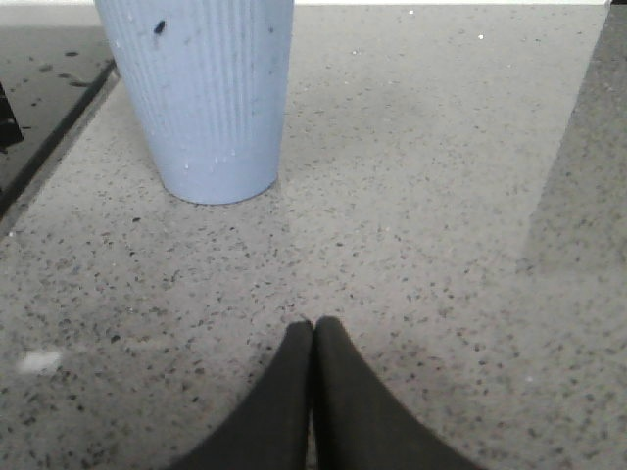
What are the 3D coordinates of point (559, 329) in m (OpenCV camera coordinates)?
(0.081, 0.035, 0.162)

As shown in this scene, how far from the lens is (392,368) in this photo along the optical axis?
0.148 meters

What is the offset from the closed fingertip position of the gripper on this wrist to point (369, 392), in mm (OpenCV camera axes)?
(8, -4, -36)

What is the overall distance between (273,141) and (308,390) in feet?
0.474

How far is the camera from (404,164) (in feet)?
0.814

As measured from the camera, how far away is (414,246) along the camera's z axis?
0.195 m

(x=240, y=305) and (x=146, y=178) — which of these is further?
(x=146, y=178)

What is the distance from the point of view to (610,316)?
16.7 cm

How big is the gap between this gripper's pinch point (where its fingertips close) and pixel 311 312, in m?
0.049

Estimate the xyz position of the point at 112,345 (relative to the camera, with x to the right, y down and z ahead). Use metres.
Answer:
(-0.065, 0.038, 0.154)

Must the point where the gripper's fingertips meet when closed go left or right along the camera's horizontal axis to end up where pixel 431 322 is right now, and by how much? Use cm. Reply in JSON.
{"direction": "right", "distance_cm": 3.8}

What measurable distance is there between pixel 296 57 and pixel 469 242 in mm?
240

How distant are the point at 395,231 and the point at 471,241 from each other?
0.031 metres

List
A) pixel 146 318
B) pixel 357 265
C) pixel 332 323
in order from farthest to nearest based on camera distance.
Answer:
pixel 357 265
pixel 146 318
pixel 332 323

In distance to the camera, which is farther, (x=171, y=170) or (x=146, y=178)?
(x=146, y=178)

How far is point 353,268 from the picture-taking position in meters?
0.184

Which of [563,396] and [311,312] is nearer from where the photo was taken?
[563,396]

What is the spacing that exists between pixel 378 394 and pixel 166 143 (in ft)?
0.485

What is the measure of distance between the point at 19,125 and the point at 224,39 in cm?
17.0

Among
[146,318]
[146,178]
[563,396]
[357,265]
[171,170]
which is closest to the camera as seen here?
[563,396]

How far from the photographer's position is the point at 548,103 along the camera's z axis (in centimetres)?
31.0

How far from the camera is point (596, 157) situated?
0.254 metres

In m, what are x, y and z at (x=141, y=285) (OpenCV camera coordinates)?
(-0.064, 0.022, 0.175)

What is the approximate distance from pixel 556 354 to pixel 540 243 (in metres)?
0.058

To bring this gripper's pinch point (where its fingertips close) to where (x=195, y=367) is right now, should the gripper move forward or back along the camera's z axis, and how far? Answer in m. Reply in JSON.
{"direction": "forward", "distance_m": 0.030}

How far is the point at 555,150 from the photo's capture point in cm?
26.1

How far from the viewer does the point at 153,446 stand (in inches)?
5.03
